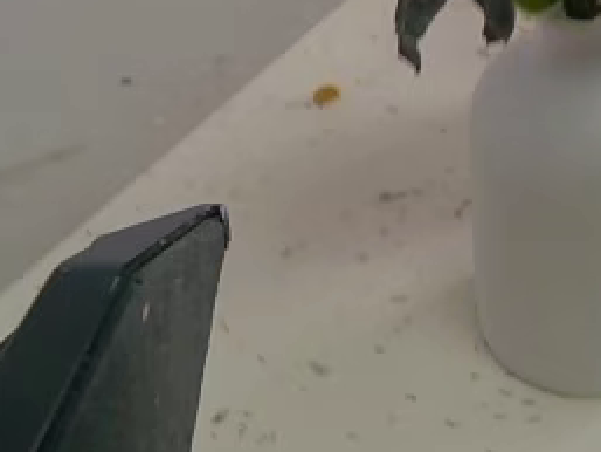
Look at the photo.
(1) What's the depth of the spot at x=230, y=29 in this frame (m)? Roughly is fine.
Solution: Depth: 0.54 m.
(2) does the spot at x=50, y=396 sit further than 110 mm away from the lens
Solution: No.
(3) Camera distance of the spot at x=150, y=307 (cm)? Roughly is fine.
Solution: Depth: 8 cm.
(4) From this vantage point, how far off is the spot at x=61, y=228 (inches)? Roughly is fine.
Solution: Around 17 in.
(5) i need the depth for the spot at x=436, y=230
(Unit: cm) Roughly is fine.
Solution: Looks like 38 cm.
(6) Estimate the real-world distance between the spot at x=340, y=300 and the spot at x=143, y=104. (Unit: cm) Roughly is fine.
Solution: Best guess: 18 cm.
